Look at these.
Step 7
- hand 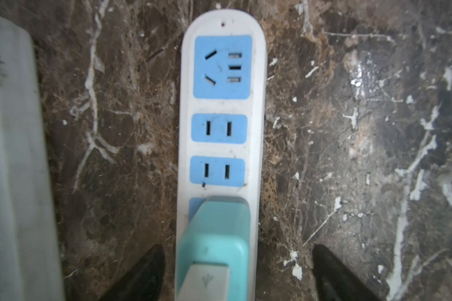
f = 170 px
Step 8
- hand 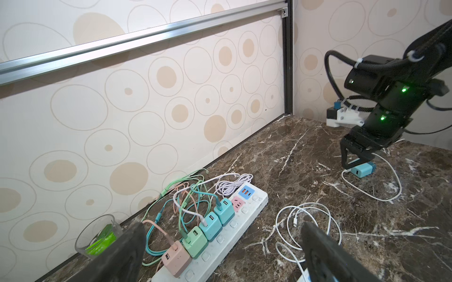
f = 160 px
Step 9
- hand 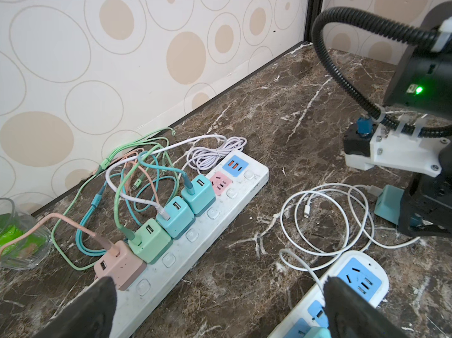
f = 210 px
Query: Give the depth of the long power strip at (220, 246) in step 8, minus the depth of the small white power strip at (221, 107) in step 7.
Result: 23.1 cm
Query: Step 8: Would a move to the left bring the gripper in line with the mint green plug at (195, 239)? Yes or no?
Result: yes
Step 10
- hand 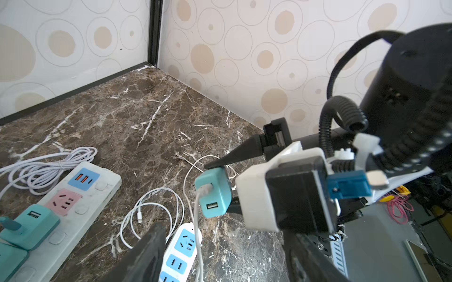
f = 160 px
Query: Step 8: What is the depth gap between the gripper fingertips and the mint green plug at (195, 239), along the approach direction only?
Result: roughly 13.2 cm
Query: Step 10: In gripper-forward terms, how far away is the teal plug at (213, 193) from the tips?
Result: roughly 5.7 cm
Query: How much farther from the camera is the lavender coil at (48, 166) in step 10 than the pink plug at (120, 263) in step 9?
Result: 5.1 cm
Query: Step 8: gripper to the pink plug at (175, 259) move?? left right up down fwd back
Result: 9.2 cm left / 22.7 cm down / 10.6 cm forward
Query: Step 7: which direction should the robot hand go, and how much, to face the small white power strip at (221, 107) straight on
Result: 1.0 cm left / 6.5 cm up
